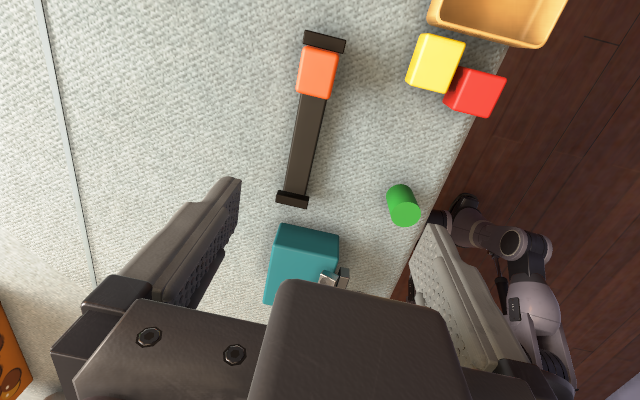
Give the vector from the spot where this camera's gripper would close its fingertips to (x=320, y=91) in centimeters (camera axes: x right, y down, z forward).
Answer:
(-0.5, -14.3, 20.6)

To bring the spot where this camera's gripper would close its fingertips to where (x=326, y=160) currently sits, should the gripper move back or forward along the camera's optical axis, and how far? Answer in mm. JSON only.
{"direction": "forward", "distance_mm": 320}

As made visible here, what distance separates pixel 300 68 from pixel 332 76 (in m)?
0.039

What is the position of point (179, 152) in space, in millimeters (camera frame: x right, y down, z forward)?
(-227, -77, 489)

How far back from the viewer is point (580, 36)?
103.0 centimetres

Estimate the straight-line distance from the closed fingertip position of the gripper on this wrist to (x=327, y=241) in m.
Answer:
0.364

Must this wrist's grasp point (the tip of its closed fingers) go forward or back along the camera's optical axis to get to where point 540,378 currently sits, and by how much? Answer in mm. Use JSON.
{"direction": "back", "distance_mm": 74}

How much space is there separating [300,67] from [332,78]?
39 mm

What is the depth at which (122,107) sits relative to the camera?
459 mm

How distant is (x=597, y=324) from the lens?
1.662m

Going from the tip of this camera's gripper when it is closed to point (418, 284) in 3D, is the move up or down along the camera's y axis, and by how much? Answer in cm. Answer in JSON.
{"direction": "down", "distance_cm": 2.9}

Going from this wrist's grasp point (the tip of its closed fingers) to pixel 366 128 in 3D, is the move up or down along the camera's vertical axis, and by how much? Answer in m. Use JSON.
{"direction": "up", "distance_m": 0.119}

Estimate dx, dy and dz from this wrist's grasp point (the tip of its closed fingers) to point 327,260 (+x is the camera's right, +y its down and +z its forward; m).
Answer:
(0.007, 0.085, 0.328)

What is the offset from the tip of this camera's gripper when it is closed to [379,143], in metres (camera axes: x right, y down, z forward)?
(0.085, -0.098, 0.301)

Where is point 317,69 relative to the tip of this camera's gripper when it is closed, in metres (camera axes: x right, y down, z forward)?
(-0.008, -0.164, 0.195)

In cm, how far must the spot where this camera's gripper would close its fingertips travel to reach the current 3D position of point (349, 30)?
33.0

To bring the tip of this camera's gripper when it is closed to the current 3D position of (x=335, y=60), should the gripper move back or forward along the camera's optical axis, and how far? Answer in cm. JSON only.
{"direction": "forward", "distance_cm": 18.9}

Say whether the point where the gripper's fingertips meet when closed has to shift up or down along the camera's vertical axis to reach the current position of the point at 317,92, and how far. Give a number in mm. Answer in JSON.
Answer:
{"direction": "up", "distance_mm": 142}

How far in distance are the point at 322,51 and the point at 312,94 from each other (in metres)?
0.048

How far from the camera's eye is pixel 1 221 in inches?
22.99
